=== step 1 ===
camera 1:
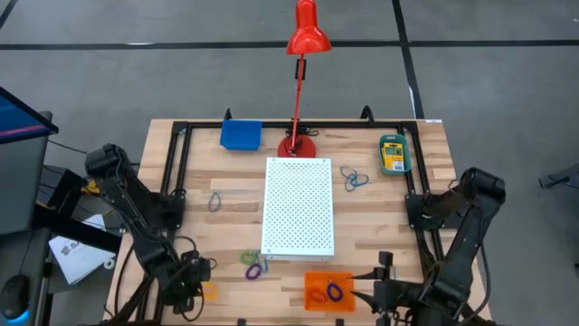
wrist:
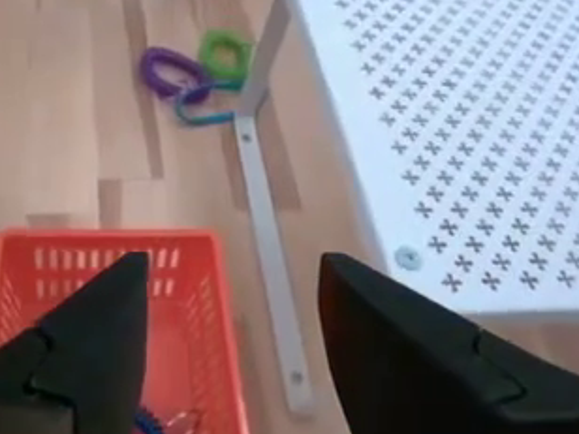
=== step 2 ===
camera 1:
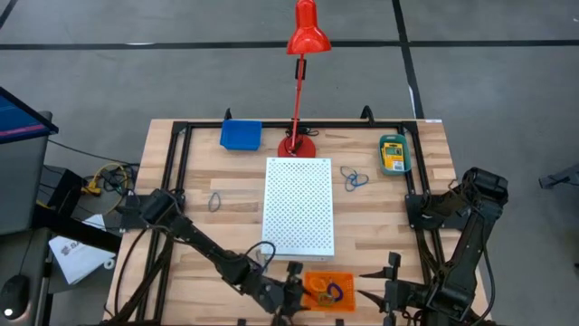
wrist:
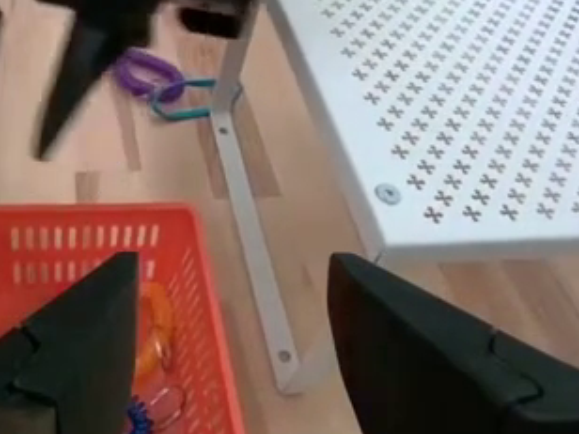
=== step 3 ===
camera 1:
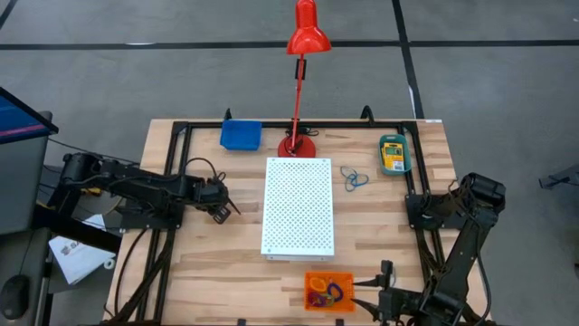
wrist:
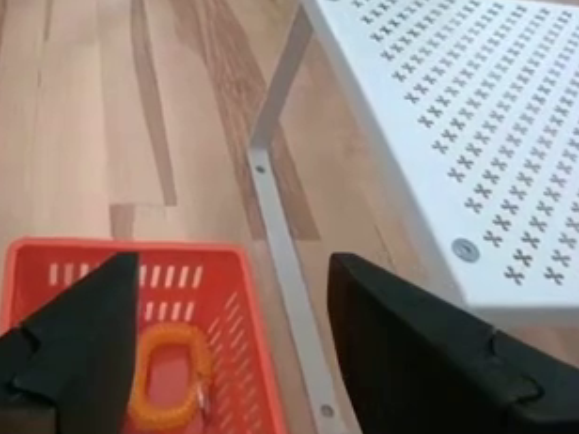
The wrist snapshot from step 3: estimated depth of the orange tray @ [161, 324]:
303 mm
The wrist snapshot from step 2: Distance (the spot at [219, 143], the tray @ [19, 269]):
171 mm
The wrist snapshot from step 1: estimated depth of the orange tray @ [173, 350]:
331 mm
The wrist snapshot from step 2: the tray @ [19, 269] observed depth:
301 mm
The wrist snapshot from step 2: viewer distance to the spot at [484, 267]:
421 mm
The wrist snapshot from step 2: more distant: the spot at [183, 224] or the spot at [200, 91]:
the spot at [200, 91]
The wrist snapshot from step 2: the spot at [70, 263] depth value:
309 mm
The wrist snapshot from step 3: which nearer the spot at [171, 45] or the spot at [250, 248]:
the spot at [250, 248]
